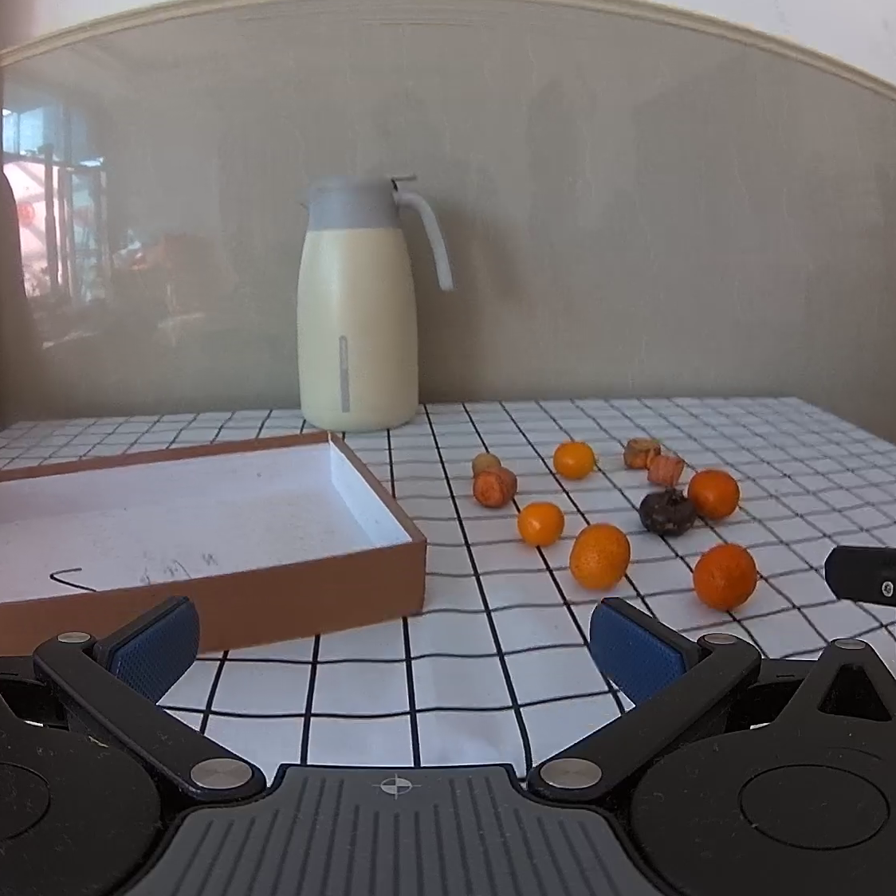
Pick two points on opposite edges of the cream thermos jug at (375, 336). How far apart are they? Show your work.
Physical size ≈ 26.4 cm
Edge pixels: (375, 178), (375, 429)
Size in pixels = 429 - 178 = 251 px
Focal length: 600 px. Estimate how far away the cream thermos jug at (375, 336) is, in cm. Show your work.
Distance = focal length × physical size / size in pixels = 600 × 26.4 / 251 = 63.1 cm
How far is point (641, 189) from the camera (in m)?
0.683
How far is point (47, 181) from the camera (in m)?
0.650
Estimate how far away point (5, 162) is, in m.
0.633
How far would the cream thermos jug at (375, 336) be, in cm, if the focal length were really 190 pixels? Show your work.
Distance = focal length × physical size / size in pixels = 190 × 26.4 / 251 = 20.0 cm
